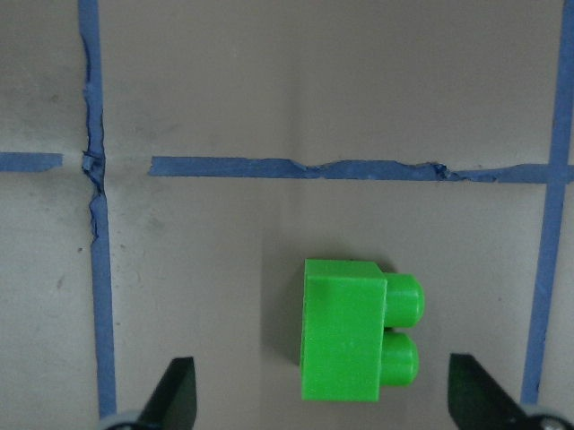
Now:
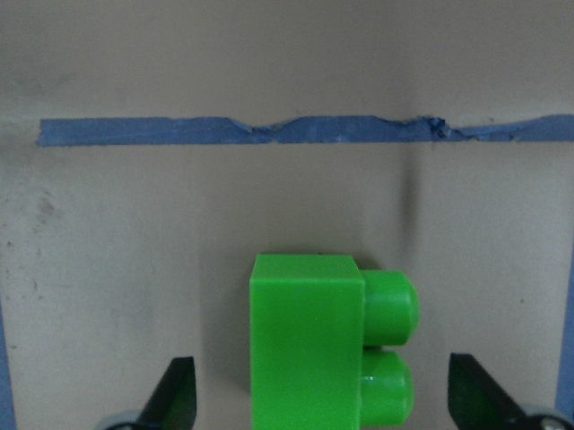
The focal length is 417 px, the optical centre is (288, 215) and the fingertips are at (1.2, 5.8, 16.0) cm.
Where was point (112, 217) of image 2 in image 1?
[200, 228]
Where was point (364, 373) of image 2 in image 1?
[383, 348]
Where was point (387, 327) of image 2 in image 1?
[401, 314]
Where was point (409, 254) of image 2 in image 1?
[417, 262]
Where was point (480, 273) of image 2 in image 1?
[469, 278]
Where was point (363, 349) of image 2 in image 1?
[384, 331]
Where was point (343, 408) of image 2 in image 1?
[368, 373]
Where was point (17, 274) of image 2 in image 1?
[125, 269]
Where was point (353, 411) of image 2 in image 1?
[375, 375]
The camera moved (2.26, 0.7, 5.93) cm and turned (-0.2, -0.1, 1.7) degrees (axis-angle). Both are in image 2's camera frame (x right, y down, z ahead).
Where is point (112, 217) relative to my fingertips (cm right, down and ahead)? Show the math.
In image 1: (200, 228)
Lens distortion: small
Corrected for the turn = (200, 228) rotated by (0.2, 0.1, -1.7) degrees = (201, 229)
Parallax in x = 201 - 112 = 89 px
Pixels from centre = 201 - 288 = -87 px
Depth = (focal length * move right - pixels from centre * move ahead) / parallax = (417 * 2.26 - (-87) * 5.93) / 89 = (942.42 - (-515.91)) / 89 = 1458.33 / 89 = 16.4 cm
Right of the camera = (x - centre x) * depth / focal length = (112 - 288) * 16.4 / 417 = -6.9 cm
Down from the camera = (y - centre y) * depth / focal length = (217 - 215) * 16.4 / 417 = 0.1 cm
From the fingertips = (right, down, depth) - fingertips = (-6.9, 0.1, 16.4) - (1.2, 5.8, 16.0) = (-8.1, -5.7, 0.4) cm
If I closed now, would that point be between the fingertips? no
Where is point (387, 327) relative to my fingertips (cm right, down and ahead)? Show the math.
In image 1: (401, 314)
Lens distortion: small
Corrected for the turn = (401, 314) rotated by (0.2, 0.1, -1.7) degrees = (405, 309)
Parallax in x = 405 - 387 = 18 px
Pixels from centre = 405 - 288 = 117 px
Depth = (focal length * move right - pixels from centre * move ahead) / parallax = (417 * 2.26 - 117 * 5.93) / 18 = (942.42 - 693.81) / 18 = 248.61 / 18 = 13.8 cm
Right of the camera = (x - centre x) * depth / focal length = (387 - 288) * 13.8 / 417 = 3.3 cm
Down from the camera = (y - centre y) * depth / focal length = (327 - 215) * 13.8 / 417 = 3.7 cm
From the fingertips = (right, down, depth) - fingertips = (3.3, 3.7, 13.8) - (1.2, 5.8, 16.0) = (2.1, -2.1, -2.2) cm
If I closed now, would that point be between the fingertips? no
